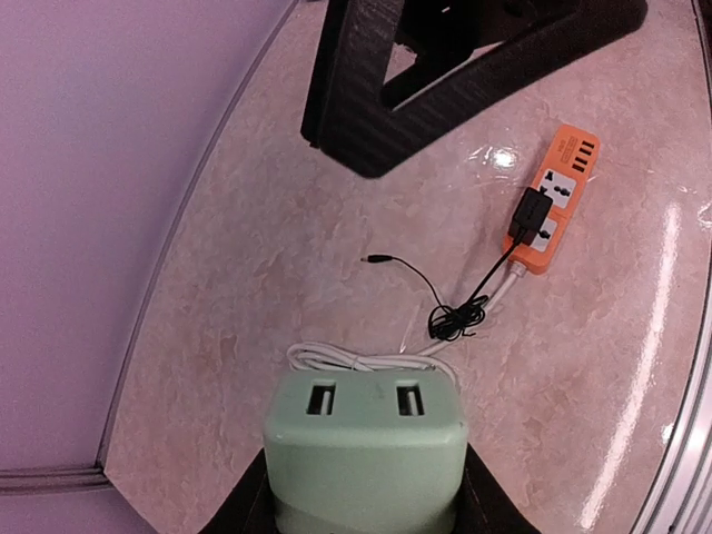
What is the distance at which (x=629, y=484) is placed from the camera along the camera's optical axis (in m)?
0.270

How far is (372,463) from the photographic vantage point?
0.065 metres

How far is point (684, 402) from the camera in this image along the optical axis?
0.268 metres

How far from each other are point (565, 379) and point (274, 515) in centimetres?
33.2

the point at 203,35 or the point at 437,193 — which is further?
the point at 203,35

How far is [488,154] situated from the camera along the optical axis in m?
0.415

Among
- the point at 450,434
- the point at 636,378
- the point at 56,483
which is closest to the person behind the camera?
the point at 450,434

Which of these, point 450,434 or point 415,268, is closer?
point 450,434

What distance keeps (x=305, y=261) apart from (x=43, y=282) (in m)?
0.381

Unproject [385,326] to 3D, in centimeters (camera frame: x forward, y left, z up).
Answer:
(41.0, -3.0, -6.2)

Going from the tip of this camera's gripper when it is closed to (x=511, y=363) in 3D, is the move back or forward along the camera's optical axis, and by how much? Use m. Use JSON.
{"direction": "forward", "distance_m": 0.256}

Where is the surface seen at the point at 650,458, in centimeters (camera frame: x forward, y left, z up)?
(26.8, -27.7, -18.1)

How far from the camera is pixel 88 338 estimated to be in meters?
0.512

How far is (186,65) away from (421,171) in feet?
1.388

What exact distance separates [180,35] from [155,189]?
0.838 ft

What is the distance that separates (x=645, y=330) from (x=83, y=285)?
712mm

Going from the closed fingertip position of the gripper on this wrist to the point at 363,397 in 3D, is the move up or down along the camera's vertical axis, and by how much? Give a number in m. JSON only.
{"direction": "up", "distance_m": 0.025}

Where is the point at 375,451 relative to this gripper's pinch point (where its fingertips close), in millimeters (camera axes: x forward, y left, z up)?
(-29, -2, 18)

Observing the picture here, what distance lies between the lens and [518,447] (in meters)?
0.324

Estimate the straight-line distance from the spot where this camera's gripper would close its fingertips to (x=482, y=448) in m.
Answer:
0.298

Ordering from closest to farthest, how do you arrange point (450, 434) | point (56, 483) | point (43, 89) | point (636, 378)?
point (450, 434) → point (636, 378) → point (43, 89) → point (56, 483)

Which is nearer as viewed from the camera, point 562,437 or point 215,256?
point 562,437

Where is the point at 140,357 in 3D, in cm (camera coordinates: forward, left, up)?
(54.5, 34.2, -14.2)

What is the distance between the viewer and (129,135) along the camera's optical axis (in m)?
0.495

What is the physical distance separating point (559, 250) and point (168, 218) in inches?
22.61

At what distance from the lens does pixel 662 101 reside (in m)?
0.343

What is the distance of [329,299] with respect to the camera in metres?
0.444
